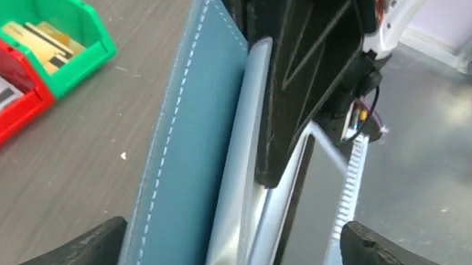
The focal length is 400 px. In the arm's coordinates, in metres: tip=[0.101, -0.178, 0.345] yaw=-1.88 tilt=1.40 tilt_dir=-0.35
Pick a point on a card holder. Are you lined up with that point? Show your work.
Card holder: at (181, 184)
Where the gripper would land if lowered straight down: (232, 224)
Offset right in the image ~ -0.024 m
Offset up in the image ~ -0.009 m (measured in the arm's xy plane; from this camera angle, the point appears above the landing spot)
Image right, in the arm's axes = (cos(yaw), sin(yaw)) = (cos(-1.88), sin(-1.88)) = (-0.304, -0.953)
Image up, in the arm's axes = (-sin(yaw), cos(yaw)) = (0.953, -0.304)
Move = offset right * image right + offset up * image up = -0.024 * (-0.304, -0.953) + (-0.009) * (0.953, -0.304) = (-0.001, 0.026) m
Target = tip + move = (0.101, -0.178) + (-0.001, 0.026) = (0.100, -0.152) m
Distance to move = sqrt((-0.001)**2 + 0.026**2) = 0.026 m
Lined up (within 0.02 m)? 0.026 >= 0.02, so no
